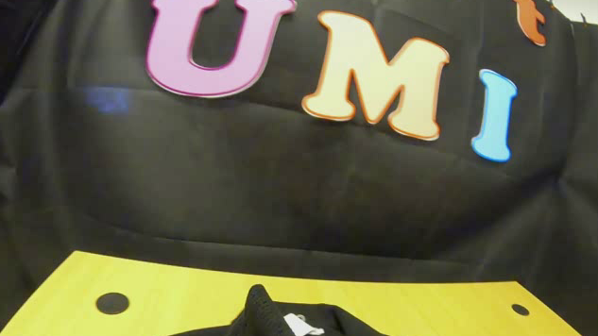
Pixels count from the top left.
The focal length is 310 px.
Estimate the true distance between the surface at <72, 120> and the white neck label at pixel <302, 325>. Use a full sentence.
Going straight from the surface at <72, 120> to the white neck label at pixel <302, 325> covers 701mm.
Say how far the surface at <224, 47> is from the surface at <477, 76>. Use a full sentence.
A string stretched from the surface at <224, 47> to the surface at <477, 76> would measure 614mm.
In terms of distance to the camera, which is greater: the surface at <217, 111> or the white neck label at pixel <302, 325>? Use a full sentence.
Given the surface at <217, 111> and the white neck label at pixel <302, 325>, the farther one from the lens is the surface at <217, 111>.
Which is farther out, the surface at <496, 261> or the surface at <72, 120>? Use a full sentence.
Of the surface at <496, 261> and the surface at <72, 120>, the more distant from the viewpoint is the surface at <496, 261>.
